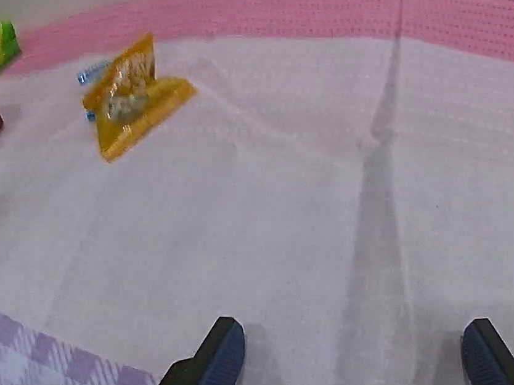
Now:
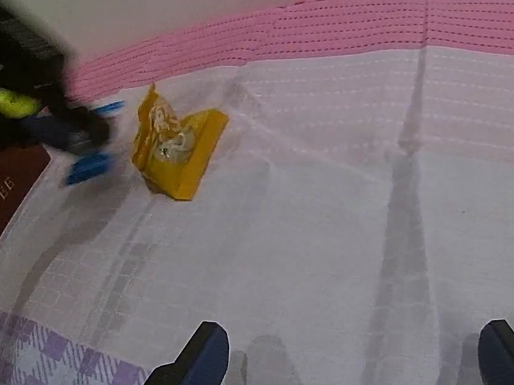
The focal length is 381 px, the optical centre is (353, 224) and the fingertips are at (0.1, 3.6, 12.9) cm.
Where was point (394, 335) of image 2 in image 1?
[368, 328]
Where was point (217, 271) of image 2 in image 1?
[180, 256]
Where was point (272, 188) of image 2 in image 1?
[238, 170]
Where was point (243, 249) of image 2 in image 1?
[209, 234]
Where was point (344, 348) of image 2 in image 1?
[316, 341]
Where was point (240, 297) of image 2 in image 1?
[205, 284]
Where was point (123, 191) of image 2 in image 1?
[79, 163]
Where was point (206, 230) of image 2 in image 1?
[168, 211]
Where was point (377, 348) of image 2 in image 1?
[351, 341]
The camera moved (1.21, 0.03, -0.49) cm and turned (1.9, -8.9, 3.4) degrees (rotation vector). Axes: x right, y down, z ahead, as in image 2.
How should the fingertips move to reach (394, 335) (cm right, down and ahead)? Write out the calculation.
In image 1: (368, 328)
Lens distortion: small
Corrected for the turn = (368, 328) rotated by (-1.9, 8.9, -3.4) degrees = (435, 341)
Shift in x = 435 - 394 = 41 px
Pixels from centre = 435 - 353 = 82 px
Depth = (focal length * move right - pixels from centre * move ahead) / shift = (381 * 1.21 - 82 * (-0.49)) / 41 = (461.01 - (-40.18)) / 41 = 501.19 / 41 = 12.2 cm
Right of the camera = (x - centre x) * depth / focal length = (394 - 353) * 12.2 / 381 = 1.3 cm
Down from the camera = (y - centre y) * depth / focal length = (335 - 224) * 12.2 / 381 = 3.6 cm
Offset = (right, down, depth) - fingertips = (1.3, 3.6, 12.2) - (0.1, 3.6, 12.9) = (1.2, 0.0, -0.7) cm
Between the fingers? yes
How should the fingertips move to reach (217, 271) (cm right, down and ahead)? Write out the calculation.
In image 1: (180, 256)
Lens distortion: too large to triangulate
Depth by eye ≈ 15.3 cm
Right of the camera ≈ -5.8 cm
Down from the camera ≈ 2.0 cm
Offset = (right, down, depth) - fingertips = (-5.8, 2.0, 15.3) - (0.1, 3.6, 12.9) = (-5.9, -1.6, 2.4) cm
Between the fingers? no
